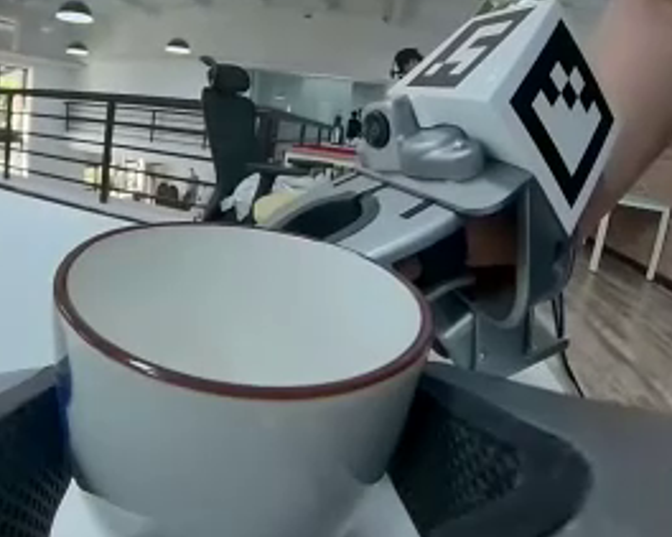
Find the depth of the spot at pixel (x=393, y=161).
The camera is 17.8 cm from the spot at pixel (x=393, y=161).

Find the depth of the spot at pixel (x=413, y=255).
The camera is 15.1 cm from the spot at pixel (x=413, y=255).

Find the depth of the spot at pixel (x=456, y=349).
The camera is 18.1 cm from the spot at pixel (x=456, y=349).

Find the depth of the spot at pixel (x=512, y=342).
The camera is 18.7 cm from the spot at pixel (x=512, y=342).

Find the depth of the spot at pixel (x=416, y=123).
The camera is 17.4 cm from the spot at pixel (x=416, y=123).

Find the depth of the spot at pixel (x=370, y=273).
The camera is 9.0 cm from the spot at pixel (x=370, y=273).

